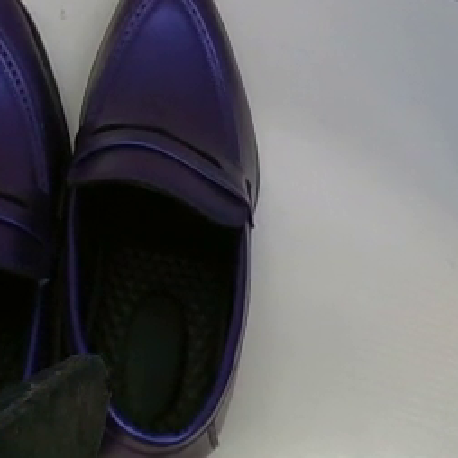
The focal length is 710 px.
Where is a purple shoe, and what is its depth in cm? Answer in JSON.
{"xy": [164, 168], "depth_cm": 32.1}
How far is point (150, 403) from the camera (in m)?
0.340
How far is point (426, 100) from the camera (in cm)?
48.3
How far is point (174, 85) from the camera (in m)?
0.366
